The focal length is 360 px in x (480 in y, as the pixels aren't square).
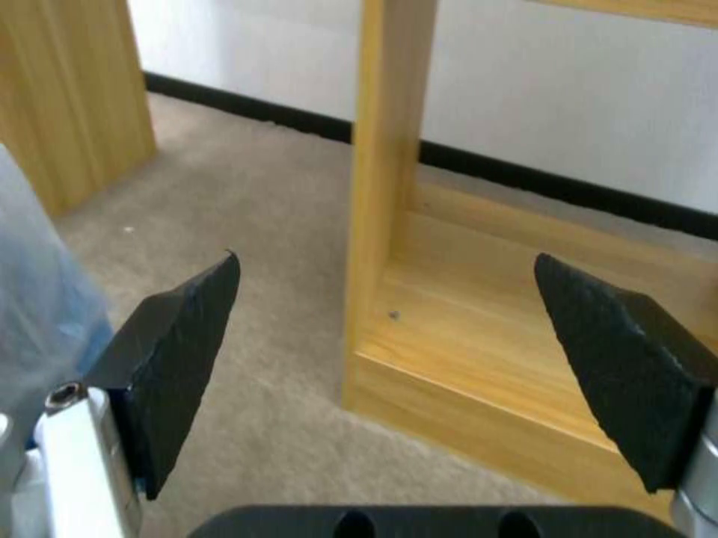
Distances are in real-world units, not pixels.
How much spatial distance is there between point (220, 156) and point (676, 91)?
3.606ft

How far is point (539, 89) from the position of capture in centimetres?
86.3

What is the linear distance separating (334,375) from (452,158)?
0.621 metres

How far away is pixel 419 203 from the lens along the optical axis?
2.279 feet

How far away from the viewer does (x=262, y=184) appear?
3.019 ft

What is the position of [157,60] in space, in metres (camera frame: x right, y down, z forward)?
(-0.665, -0.508, 1.177)

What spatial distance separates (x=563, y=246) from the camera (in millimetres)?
634

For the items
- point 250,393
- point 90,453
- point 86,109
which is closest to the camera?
point 90,453

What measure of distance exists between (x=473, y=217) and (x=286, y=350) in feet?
1.251

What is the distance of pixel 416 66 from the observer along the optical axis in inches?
20.28

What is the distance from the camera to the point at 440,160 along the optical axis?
3.285 feet

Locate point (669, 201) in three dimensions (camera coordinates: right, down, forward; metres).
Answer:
(0.751, -0.121, 0.872)

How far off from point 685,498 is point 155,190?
0.988 m

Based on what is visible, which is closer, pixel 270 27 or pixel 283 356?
pixel 283 356

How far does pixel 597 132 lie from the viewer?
86.3 cm

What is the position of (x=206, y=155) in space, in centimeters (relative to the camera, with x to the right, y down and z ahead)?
(-42.8, -23.3, 100.1)

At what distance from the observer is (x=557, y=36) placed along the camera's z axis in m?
0.808

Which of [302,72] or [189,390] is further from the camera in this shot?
[302,72]

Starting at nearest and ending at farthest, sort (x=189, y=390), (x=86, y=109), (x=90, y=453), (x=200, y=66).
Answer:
(x=90, y=453) < (x=189, y=390) < (x=86, y=109) < (x=200, y=66)

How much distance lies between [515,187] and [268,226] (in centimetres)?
64.3

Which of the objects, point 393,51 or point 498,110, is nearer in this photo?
point 393,51

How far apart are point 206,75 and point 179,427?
49.06 inches

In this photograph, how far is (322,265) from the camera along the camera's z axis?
2.400 ft
